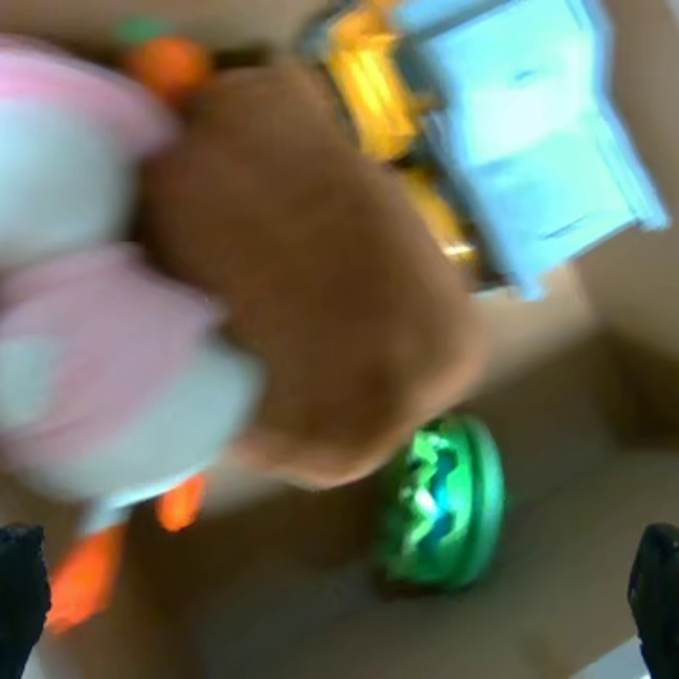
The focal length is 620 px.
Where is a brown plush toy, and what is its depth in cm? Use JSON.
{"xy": [281, 223], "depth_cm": 13.3}
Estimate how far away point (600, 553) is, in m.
0.168
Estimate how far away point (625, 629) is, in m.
0.132
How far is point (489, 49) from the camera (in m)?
0.147
